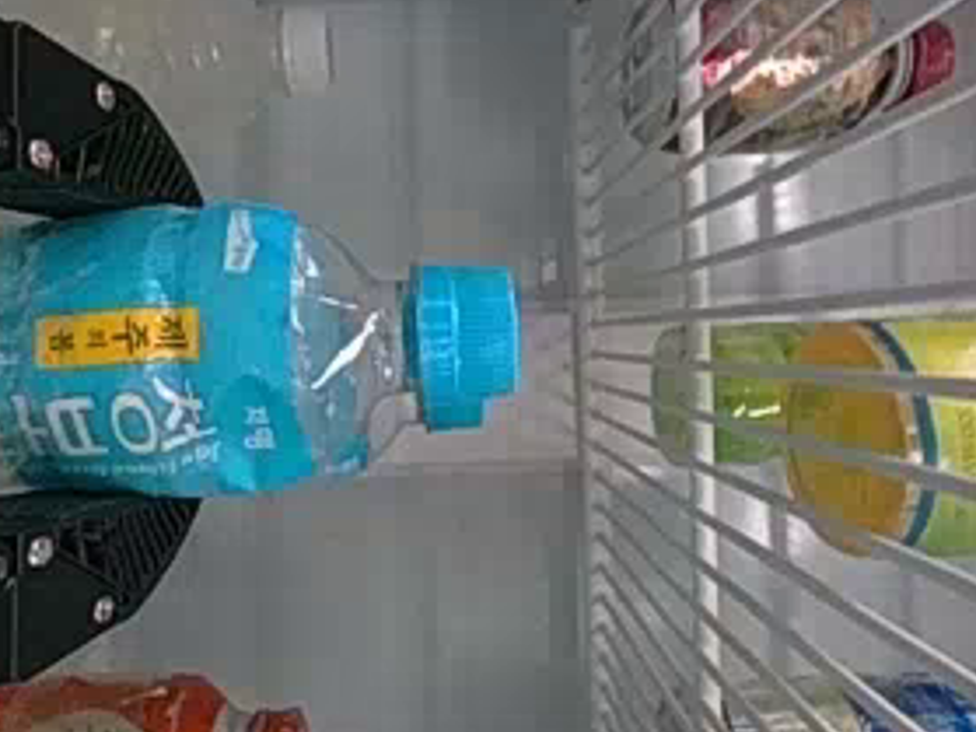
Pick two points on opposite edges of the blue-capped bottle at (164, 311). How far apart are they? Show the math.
Real size ≈ 6.0 cm
Endpoints: (162, 209), (170, 496)
Size in pixels = sqrt((170 - 162)^2 + (496 - 209)^2) = 287 px
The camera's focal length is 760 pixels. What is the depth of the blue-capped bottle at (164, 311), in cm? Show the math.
Depth = focal length * real size / size in pixels = 760 * 6.0 / 287 = 15.9 cm
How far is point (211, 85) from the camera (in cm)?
28.0
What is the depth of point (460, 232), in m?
0.439
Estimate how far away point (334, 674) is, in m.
0.443
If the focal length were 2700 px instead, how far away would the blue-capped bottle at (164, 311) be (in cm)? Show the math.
Depth = focal length * real size / size in pixels = 2700 * 6.0 / 287 = 56.4 cm
